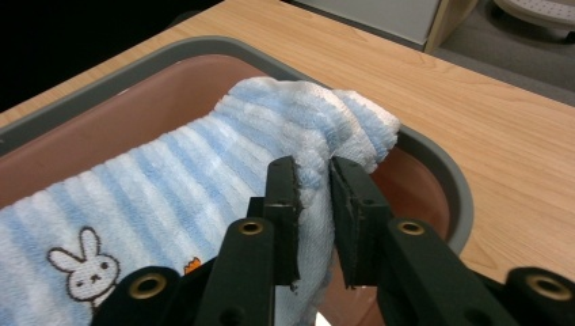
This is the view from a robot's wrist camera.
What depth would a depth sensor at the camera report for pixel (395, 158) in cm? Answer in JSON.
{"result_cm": 13.9}

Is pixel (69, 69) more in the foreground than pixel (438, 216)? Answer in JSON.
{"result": false}

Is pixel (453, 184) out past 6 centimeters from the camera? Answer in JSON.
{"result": true}

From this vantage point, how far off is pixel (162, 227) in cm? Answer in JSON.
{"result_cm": 11.9}

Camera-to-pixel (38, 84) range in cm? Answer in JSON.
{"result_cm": 109.2}

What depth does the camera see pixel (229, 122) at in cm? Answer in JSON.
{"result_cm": 16.6}

